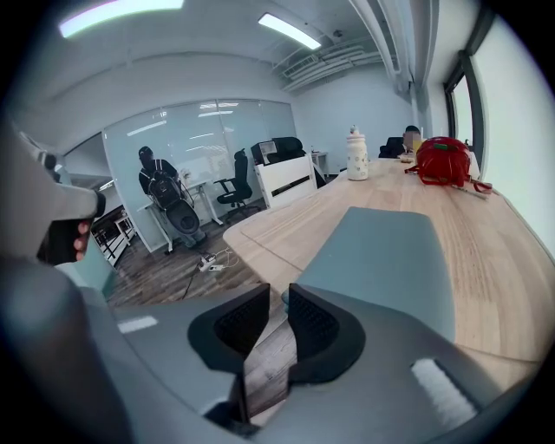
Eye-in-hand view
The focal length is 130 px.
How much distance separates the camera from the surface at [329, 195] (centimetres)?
35.2 cm.
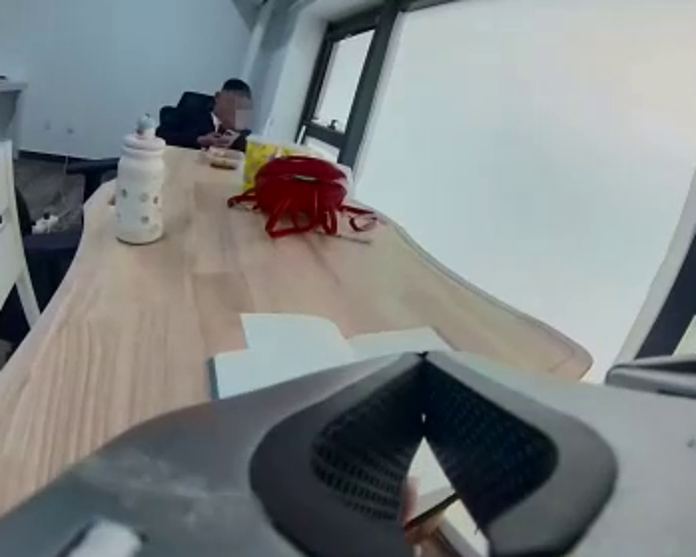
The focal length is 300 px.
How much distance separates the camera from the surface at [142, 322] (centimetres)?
33.4 cm.
